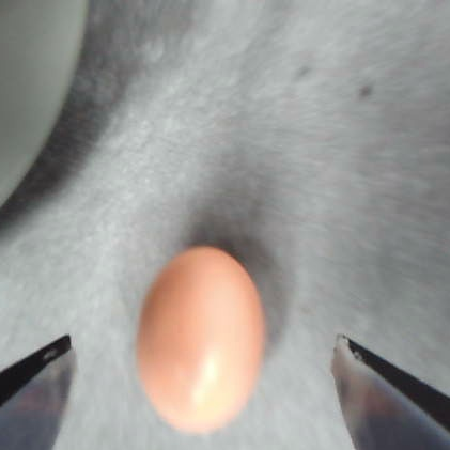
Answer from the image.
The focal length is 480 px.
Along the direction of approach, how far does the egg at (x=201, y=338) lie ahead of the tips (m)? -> approx. 0.017 m
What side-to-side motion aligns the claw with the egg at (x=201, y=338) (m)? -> 0.001 m to the left
